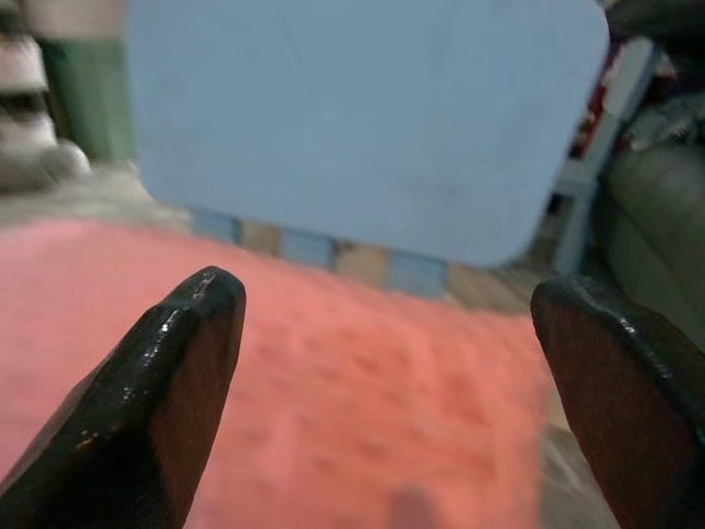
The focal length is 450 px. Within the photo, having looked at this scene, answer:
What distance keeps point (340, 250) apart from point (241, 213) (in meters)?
0.09

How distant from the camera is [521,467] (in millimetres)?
190

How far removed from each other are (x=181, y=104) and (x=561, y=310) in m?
0.37

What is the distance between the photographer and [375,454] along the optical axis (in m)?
0.17

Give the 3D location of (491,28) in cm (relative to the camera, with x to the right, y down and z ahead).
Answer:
(9.1, -15.1, 29.4)

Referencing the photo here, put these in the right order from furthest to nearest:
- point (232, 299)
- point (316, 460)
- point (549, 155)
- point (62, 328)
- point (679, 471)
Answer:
point (549, 155) → point (62, 328) → point (316, 460) → point (232, 299) → point (679, 471)

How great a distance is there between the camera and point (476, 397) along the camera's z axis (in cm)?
20.8

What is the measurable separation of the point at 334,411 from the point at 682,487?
0.457 ft

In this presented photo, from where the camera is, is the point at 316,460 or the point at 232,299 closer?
the point at 232,299

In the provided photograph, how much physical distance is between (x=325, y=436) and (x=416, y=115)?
230 millimetres

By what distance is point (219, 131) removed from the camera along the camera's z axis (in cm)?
37.0

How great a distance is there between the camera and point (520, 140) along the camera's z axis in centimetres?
30.1

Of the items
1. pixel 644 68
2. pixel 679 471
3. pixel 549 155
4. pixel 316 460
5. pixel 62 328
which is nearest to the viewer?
pixel 679 471

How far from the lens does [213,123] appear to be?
37.0cm

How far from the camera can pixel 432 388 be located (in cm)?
20.5

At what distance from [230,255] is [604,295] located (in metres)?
0.24

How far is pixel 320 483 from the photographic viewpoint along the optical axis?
0.538ft

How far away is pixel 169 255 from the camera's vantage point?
27.9 centimetres

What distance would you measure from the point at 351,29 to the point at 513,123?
5.24 inches

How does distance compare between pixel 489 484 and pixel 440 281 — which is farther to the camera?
pixel 440 281

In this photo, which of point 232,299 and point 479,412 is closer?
point 232,299

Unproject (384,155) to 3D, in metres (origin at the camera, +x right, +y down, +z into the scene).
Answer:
(0.024, -0.076, 0.332)

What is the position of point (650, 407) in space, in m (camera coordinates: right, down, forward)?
(0.043, 0.021, 0.066)
